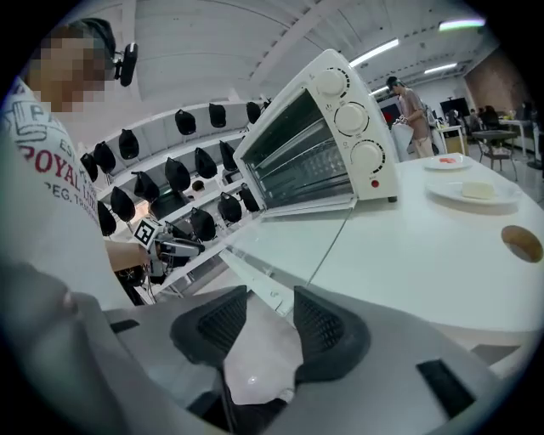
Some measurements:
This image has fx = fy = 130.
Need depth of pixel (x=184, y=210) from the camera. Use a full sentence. From the viewpoint of this photo, pixel (x=184, y=210) is 824 mm away.
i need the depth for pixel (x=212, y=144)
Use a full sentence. Pixel (x=212, y=144) is at a depth of 928 mm.
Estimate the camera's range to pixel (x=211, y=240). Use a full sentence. The depth of pixel (x=211, y=240) is 947 mm.
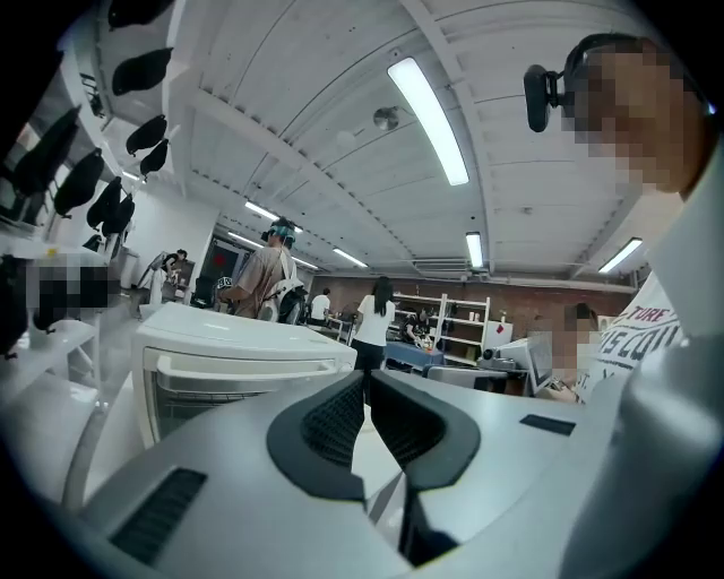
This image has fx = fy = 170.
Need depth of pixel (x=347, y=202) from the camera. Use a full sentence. From the viewpoint of this photo, pixel (x=347, y=202) is 2540 mm away.
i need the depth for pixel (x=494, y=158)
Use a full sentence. Pixel (x=494, y=158) is at a depth of 1210 mm.
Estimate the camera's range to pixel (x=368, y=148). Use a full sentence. The depth of pixel (x=368, y=148) is 1600 mm.
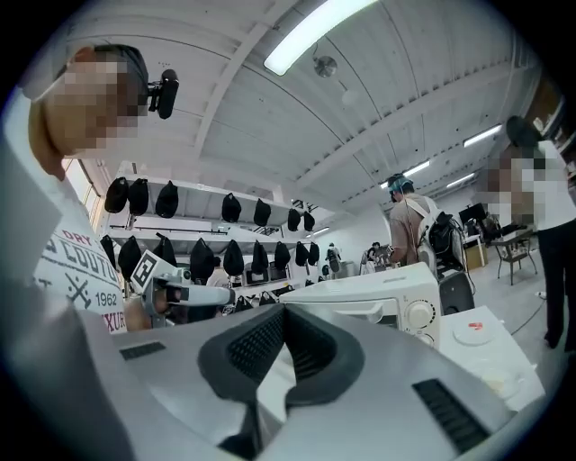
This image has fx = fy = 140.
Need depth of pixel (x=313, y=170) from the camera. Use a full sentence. From the viewpoint of this photo, pixel (x=313, y=170) is 2427 mm away.
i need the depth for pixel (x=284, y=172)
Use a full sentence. Pixel (x=284, y=172) is at a depth of 2462 mm.
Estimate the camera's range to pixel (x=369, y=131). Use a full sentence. The depth of pixel (x=369, y=131) is 1587 mm.
